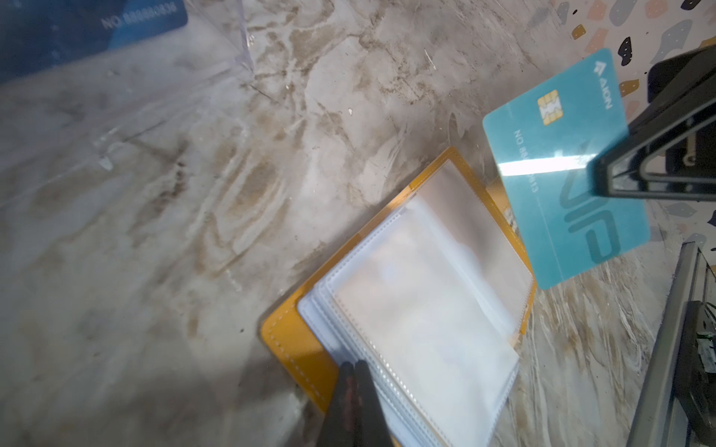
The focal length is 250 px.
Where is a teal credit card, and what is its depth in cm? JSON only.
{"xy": [561, 166], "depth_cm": 11.2}
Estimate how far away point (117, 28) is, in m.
0.089
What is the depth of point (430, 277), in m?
0.118
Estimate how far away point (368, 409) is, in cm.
7.0
